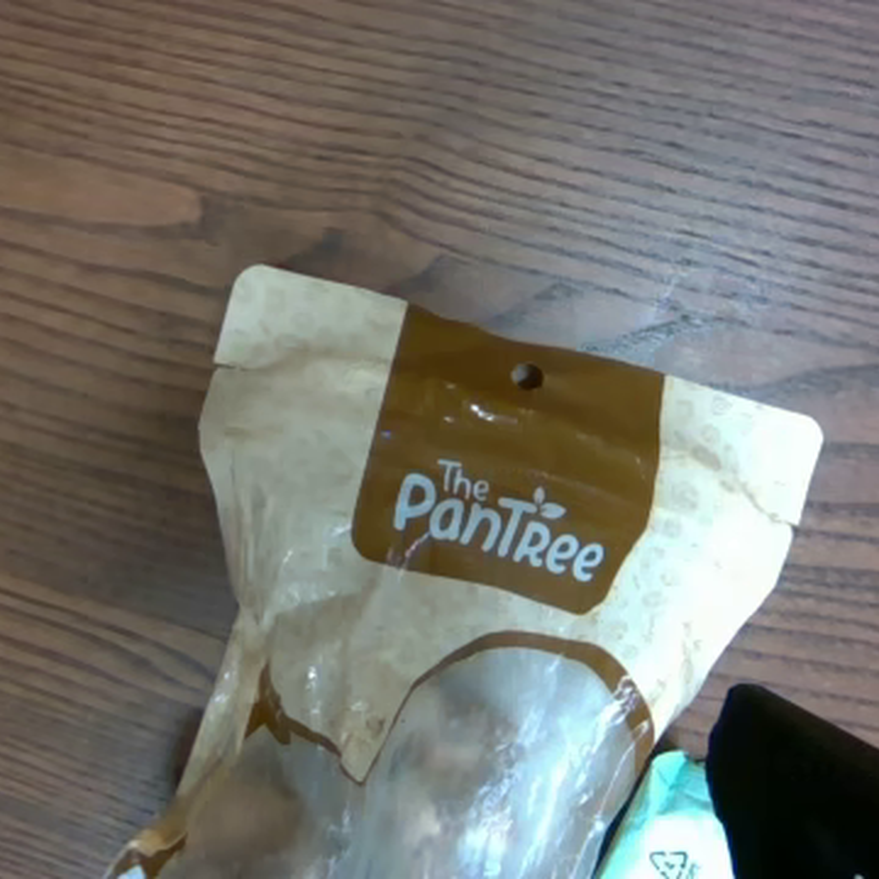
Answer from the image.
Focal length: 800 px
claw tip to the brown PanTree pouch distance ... 9.9 centimetres
